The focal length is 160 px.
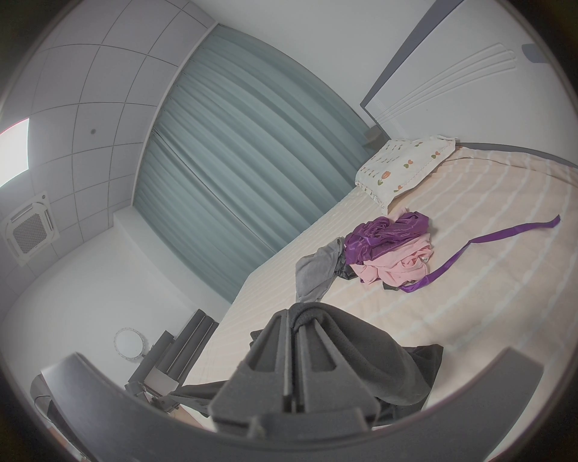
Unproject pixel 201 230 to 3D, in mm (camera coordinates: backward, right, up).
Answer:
(-2098, -1274, 15)

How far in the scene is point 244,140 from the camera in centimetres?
146.2

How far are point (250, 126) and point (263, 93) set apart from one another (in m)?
0.356

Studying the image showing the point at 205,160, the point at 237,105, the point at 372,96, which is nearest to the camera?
the point at 372,96

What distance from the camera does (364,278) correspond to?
421 millimetres

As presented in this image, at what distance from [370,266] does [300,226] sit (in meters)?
1.373

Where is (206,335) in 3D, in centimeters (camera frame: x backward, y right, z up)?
(-206.2, -134.2, -170.0)

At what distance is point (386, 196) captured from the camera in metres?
0.576

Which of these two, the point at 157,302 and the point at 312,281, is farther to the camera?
the point at 157,302

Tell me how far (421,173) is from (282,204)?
1.354 meters

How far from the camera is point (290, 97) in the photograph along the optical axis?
1.211 meters

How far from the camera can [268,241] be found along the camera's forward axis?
1.937 metres

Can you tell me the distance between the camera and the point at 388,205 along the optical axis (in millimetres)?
556

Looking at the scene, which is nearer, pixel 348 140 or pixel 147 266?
pixel 348 140

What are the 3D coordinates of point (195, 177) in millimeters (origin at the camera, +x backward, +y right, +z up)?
(-1753, -1193, 690)

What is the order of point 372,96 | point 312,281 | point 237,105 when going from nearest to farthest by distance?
point 312,281 → point 372,96 → point 237,105

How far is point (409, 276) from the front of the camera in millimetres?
293

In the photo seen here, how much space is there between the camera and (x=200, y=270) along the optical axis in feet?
8.226

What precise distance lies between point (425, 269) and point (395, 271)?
0.233 feet

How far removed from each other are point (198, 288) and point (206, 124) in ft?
8.452

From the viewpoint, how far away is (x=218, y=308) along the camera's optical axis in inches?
100.31

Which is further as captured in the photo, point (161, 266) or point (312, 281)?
point (161, 266)

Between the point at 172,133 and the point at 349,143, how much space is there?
7.131 ft
